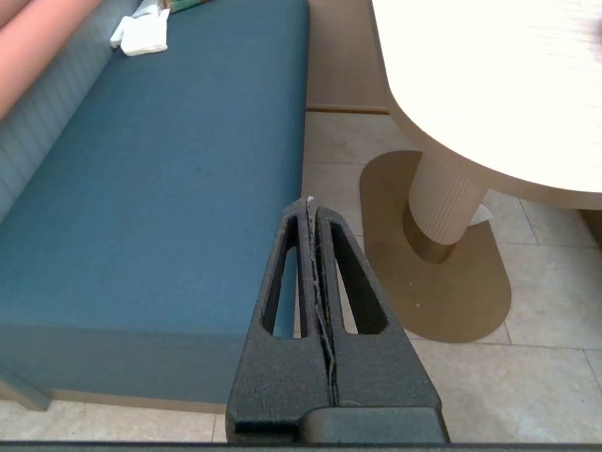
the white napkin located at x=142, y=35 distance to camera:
1089 millimetres
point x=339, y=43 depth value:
1513 millimetres
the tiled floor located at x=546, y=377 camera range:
1058 millimetres
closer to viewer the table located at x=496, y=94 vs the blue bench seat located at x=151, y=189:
the table
